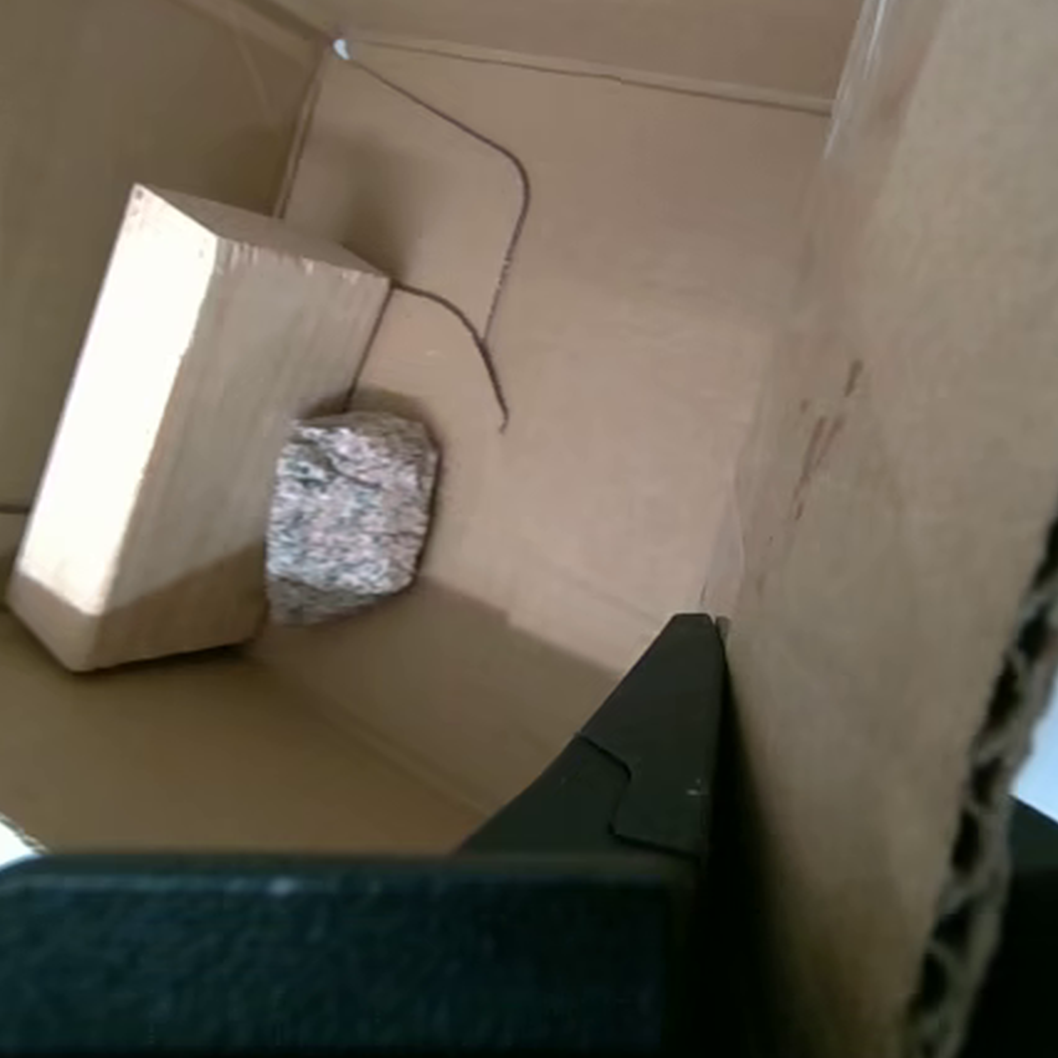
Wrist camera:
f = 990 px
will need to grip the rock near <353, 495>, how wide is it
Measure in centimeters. 4.0 cm.
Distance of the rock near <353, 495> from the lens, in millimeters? 257 mm.
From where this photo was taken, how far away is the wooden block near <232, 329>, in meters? 0.240 m.
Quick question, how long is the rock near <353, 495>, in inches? 2.2 in.
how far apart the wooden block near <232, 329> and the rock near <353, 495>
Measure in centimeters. 5.1 cm.
